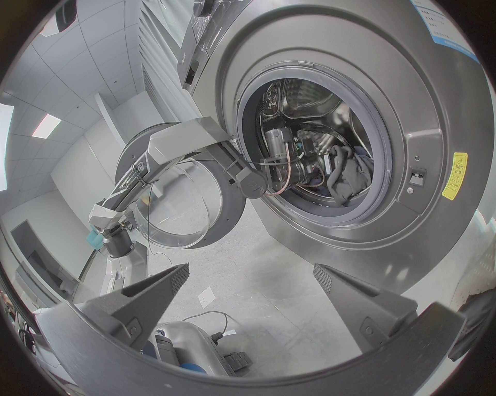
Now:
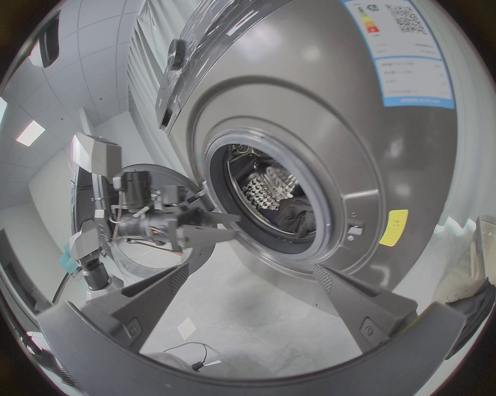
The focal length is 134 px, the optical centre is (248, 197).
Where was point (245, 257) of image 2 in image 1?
[272, 227]
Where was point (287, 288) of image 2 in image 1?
[316, 259]
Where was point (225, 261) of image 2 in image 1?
[250, 230]
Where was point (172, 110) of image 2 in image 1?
[199, 61]
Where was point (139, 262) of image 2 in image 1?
[161, 227]
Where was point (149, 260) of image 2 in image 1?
[171, 225]
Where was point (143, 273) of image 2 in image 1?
[165, 239]
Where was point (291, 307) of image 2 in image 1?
[317, 280]
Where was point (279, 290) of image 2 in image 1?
[306, 262]
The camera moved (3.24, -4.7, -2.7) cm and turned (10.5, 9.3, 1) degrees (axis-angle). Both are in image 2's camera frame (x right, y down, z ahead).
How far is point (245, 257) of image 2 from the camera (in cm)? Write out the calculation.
Same point in image 1: (272, 227)
Lens distortion: small
Without the rotation = (272, 227) rotated by (-10.5, -9.3, -1) degrees = (251, 253)
Disparity in x = 251 - 245 = 6 px, too small to triangulate
Estimated depth ≈ 56.0 cm
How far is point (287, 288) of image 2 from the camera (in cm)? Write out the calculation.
Same point in image 1: (316, 259)
Lens distortion: too large to triangulate
Estimated depth ≈ 44.1 cm
